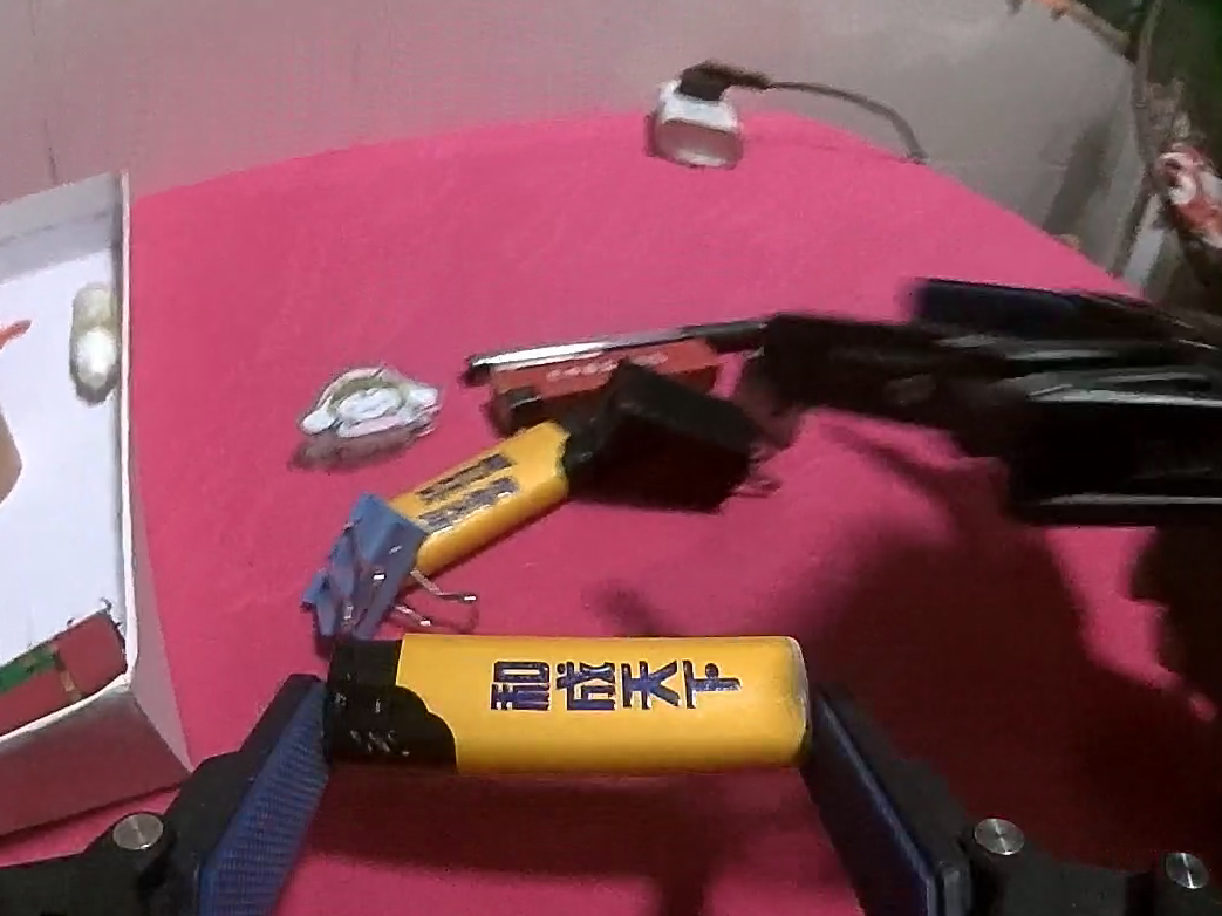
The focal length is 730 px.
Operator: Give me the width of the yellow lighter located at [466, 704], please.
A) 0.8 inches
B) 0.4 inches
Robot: A
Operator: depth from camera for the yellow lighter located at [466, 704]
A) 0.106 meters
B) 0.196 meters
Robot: A
